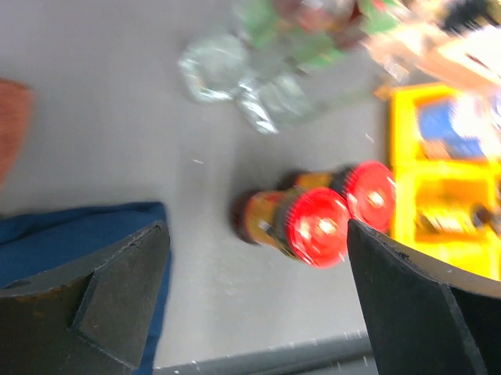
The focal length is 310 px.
What is the fingertip distance to the red-lidded jar located at (303,223), in m?
Answer: 0.104 m.
Check the distance from my fingertips to the brown cloth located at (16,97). Use m.
Answer: 0.241 m.
how much to nudge the hand left or right for the red lid located at (318,215)
Use m.
Answer: Right by 0.052 m.
What advance is still needed to bring the fingertips level with the red lid located at (318,215), in m?
Answer: 0.065 m.
